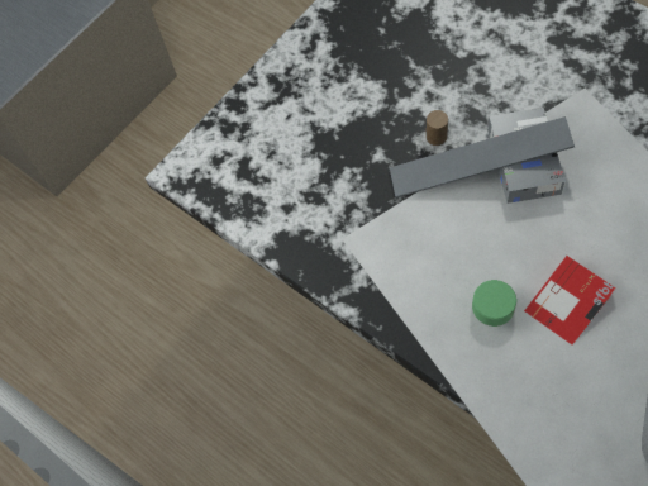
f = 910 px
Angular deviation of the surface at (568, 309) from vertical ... 78°
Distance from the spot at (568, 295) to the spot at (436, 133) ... 10.9 inches
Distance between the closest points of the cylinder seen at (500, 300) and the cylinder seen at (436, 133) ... 8.7 inches
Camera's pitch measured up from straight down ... 27°
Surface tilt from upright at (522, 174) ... 90°
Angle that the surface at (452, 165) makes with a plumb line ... 77°
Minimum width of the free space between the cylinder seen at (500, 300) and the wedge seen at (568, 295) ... 0.4 inches
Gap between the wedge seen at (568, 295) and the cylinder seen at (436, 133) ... 9.2 inches
